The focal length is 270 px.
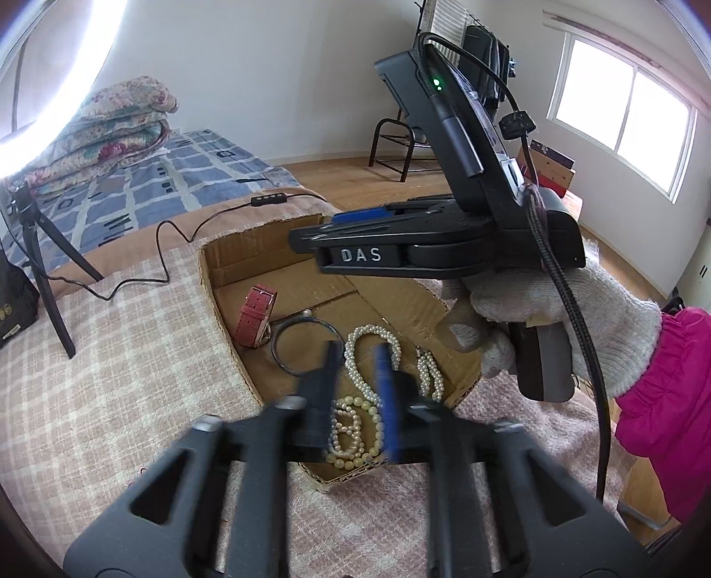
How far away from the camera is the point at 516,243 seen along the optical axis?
0.093 metres

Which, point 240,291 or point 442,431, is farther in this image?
point 240,291

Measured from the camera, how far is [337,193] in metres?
1.388

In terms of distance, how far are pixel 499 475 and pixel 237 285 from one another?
1.022 feet

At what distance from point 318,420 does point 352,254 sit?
73 mm

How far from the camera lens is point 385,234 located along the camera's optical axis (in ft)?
0.362

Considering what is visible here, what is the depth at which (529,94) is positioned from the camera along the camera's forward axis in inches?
79.19

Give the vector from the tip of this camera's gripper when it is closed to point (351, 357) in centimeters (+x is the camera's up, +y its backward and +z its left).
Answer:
(-3.6, -11.4, 0.4)

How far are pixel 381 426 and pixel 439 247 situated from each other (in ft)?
0.534

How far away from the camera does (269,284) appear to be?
31.1 centimetres

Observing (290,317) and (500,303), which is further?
(290,317)

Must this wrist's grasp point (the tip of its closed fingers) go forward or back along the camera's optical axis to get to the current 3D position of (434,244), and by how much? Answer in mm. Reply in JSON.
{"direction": "back", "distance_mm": 31}

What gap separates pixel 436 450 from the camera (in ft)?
0.186

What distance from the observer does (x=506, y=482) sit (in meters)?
0.044

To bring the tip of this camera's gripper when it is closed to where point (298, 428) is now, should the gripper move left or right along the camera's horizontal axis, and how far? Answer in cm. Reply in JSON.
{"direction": "left", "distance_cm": 1.7}

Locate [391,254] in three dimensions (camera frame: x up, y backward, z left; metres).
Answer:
(0.011, -0.111, -0.015)

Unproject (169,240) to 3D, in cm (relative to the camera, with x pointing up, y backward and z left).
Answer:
(6.2, -35.2, 29.0)

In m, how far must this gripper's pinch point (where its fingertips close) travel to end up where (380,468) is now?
0.125

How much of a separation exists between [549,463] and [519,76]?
11.275 ft

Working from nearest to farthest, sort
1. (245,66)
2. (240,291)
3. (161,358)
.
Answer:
1. (161,358)
2. (240,291)
3. (245,66)

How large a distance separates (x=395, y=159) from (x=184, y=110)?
1.600 m

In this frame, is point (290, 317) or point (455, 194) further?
point (290, 317)

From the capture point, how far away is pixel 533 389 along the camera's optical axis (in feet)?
0.444

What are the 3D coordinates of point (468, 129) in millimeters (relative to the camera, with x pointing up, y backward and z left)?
(59, -89, -44)

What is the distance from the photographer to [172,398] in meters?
0.186

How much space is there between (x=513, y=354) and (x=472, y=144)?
11.3 cm

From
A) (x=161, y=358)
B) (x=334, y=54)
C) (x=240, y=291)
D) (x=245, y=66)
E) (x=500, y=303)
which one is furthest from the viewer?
(x=334, y=54)
